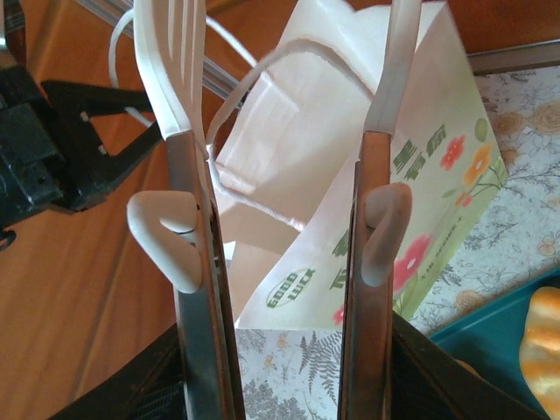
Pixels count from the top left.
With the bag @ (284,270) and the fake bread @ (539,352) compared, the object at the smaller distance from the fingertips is the bag.
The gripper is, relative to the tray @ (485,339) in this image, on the left.
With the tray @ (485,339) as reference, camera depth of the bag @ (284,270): closer.
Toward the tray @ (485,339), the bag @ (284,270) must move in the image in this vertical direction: down.
